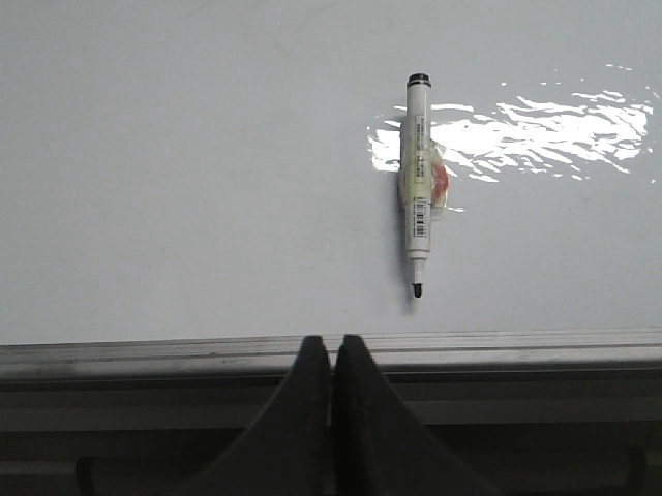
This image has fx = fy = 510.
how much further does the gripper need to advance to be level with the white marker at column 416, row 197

Still 19.0 centimetres.

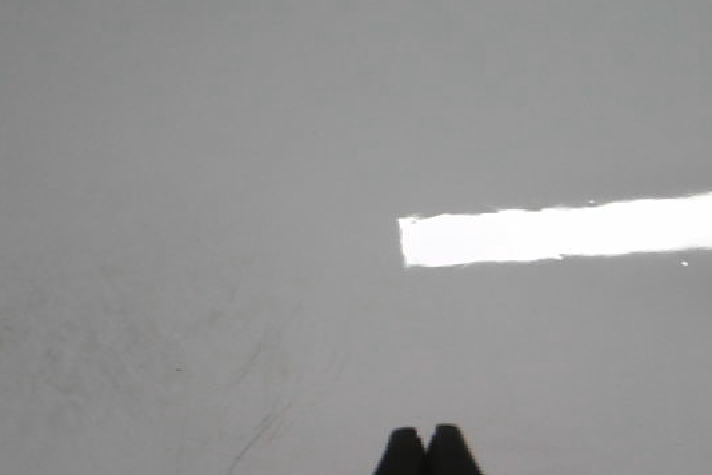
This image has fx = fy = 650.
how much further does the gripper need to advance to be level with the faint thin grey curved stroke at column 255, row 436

Still 16.0 centimetres.

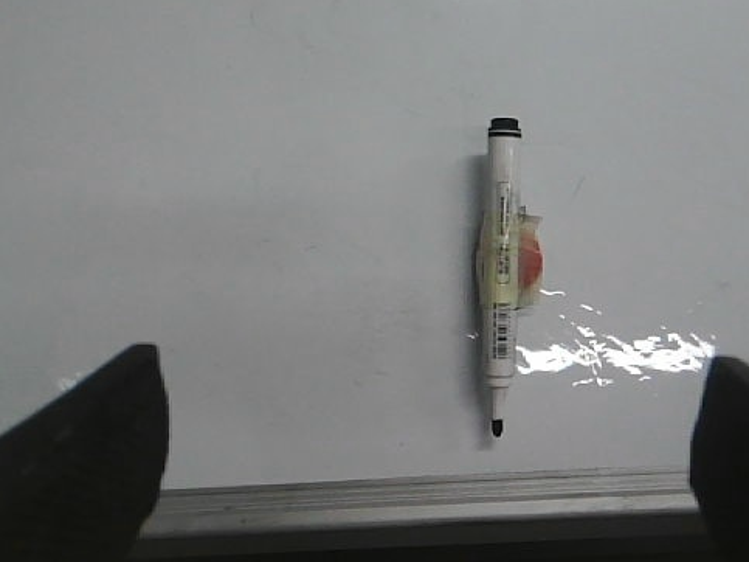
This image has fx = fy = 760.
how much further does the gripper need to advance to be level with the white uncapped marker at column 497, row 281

Still 19.5 centimetres.

